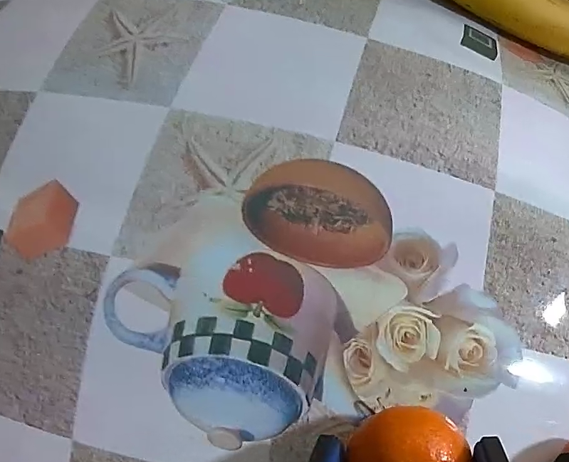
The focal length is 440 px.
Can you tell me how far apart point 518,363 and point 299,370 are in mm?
81

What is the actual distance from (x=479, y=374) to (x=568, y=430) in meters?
0.047

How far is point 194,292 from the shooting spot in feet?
0.462

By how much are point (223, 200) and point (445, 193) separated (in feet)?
0.271

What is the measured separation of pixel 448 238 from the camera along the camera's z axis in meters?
0.154

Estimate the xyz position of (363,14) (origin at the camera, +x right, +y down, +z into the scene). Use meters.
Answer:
(0.031, -0.107, 0.194)

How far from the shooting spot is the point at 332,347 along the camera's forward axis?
13.7 centimetres

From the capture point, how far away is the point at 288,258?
5.80 inches

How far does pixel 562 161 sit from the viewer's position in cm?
17.3

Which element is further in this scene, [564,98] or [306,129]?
[564,98]

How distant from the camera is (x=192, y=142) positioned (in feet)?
0.528

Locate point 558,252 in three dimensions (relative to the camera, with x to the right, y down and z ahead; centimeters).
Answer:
(11.2, 0.5, 15.6)

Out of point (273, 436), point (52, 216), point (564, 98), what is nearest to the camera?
point (273, 436)

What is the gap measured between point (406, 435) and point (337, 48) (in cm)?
15.8

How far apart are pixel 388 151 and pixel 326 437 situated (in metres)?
0.107

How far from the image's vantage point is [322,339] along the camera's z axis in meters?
0.137

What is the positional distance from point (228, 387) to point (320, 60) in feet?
0.441

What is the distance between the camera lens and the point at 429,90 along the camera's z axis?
178 millimetres

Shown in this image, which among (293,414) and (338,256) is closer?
(293,414)

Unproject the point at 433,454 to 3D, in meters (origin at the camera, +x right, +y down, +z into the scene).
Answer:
(0.037, 0.057, 0.096)

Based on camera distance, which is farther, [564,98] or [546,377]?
[564,98]

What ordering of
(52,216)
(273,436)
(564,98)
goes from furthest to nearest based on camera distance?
(564,98) > (52,216) > (273,436)

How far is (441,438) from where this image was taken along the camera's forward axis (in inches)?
3.91
